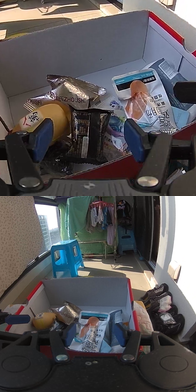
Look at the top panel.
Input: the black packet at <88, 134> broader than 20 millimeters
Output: yes
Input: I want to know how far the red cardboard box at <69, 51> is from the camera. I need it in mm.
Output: 326
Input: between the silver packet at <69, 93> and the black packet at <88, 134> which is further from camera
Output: silver packet
